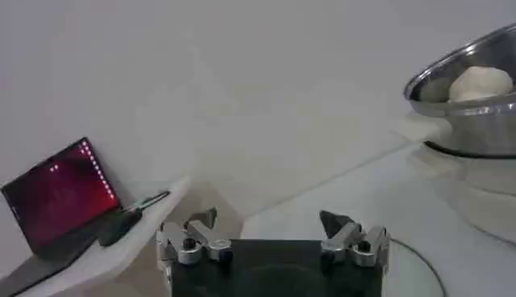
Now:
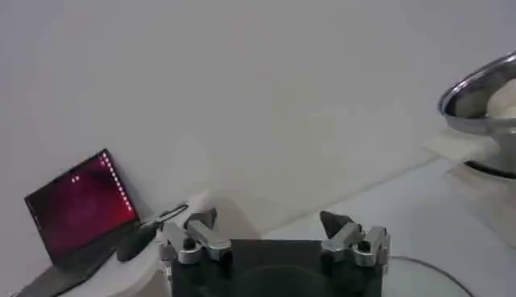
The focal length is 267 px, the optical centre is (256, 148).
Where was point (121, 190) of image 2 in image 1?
[102, 178]
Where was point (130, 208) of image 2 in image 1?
[112, 196]
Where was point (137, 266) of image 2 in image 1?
[119, 250]
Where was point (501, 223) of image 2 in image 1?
[456, 200]
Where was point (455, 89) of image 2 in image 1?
[420, 77]
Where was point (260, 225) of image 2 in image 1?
[241, 210]
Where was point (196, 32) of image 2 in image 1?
[175, 18]
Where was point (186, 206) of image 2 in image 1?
[168, 192]
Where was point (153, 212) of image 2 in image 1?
[135, 199]
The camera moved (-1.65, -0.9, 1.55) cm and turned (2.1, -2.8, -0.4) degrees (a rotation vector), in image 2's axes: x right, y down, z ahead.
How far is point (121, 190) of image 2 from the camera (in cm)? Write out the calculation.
Same point in image 1: (102, 178)
Lens distortion: small
Without the rotation = (102, 178) rotated by (-2.1, 2.8, 0.4) degrees = (118, 186)
Shift in y = 186 − 190 = -4 px, too small to triangulate
Estimated depth ≈ 79.2 cm
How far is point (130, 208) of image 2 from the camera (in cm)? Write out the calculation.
Same point in image 1: (112, 196)
Lens distortion: small
Without the rotation = (112, 196) rotated by (-2.1, 2.8, 0.4) degrees = (127, 204)
Shift in y = 204 − 208 = -4 px, too small to triangulate
Estimated depth ≈ 79.4 cm
